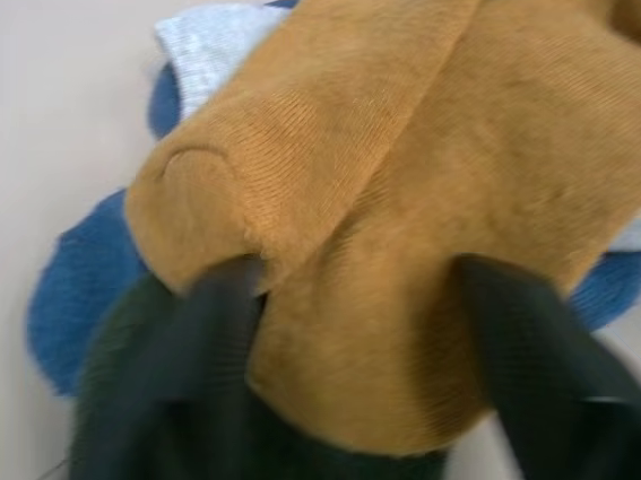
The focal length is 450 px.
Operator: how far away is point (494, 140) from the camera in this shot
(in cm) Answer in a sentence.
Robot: That's 10.7 centimetres.
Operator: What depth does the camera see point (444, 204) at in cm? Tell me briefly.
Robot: Close to 10.3 centimetres.
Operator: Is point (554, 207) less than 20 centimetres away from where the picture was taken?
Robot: yes
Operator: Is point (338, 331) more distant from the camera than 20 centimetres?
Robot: no
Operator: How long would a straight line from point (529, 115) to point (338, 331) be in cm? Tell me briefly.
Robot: Best guess: 6.9 centimetres.
